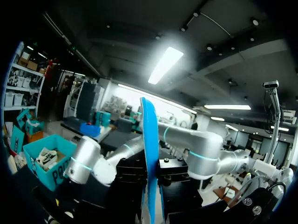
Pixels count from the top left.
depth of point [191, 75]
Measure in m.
3.10 m
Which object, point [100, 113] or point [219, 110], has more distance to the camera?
Point [219, 110]
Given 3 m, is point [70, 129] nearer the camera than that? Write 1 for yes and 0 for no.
1
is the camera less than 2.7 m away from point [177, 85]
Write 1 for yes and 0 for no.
0
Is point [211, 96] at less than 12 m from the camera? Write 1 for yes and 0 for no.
1
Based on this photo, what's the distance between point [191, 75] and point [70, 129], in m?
3.70 m
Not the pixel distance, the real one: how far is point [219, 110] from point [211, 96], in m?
1.34 m
